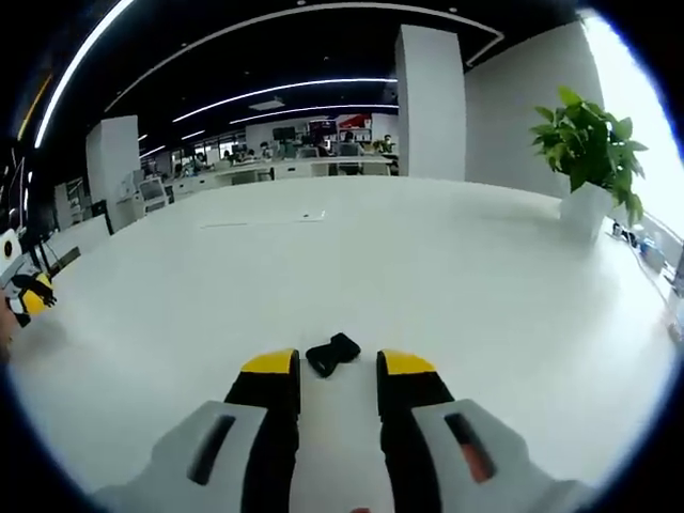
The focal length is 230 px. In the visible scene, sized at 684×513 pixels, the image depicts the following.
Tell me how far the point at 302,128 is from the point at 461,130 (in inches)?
131.54

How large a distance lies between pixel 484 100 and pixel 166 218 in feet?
12.684

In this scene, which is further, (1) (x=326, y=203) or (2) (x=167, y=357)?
(1) (x=326, y=203)

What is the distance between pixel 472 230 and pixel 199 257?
426 mm

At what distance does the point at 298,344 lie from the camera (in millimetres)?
142

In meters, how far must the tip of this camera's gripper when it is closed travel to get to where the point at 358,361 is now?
0.009

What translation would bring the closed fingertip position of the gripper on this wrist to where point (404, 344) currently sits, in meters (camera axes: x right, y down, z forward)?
(0.030, 0.003, 0.009)

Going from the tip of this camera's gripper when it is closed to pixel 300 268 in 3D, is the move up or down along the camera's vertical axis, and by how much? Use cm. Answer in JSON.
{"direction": "up", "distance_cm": 4.1}

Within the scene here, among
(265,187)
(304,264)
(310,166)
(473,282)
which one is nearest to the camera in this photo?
(473,282)

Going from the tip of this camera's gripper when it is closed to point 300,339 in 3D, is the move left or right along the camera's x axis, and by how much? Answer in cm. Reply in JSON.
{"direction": "left", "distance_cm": 3.9}

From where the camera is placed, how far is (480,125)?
8.307 ft

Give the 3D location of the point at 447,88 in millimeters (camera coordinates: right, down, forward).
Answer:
(1434, -2277, 2174)

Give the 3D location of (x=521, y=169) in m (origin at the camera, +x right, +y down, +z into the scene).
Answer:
(2.190, -1.055, 1.948)

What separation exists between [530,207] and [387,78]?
4405 mm

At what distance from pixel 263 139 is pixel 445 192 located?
16.337ft

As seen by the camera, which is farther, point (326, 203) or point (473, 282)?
point (326, 203)

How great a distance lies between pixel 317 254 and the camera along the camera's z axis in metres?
0.266

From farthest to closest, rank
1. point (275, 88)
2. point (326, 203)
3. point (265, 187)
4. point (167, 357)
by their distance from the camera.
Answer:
point (275, 88)
point (265, 187)
point (326, 203)
point (167, 357)

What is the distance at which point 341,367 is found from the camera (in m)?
0.122

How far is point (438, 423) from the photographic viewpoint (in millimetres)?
50

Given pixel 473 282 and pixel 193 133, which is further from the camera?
pixel 193 133

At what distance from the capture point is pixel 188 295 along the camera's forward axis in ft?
0.637

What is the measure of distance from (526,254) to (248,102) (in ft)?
17.779

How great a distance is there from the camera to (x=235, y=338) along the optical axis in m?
0.146

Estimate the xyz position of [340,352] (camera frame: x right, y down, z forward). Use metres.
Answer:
(-0.001, 0.057, 0.125)

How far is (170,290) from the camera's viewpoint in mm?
202

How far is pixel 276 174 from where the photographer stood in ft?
7.442
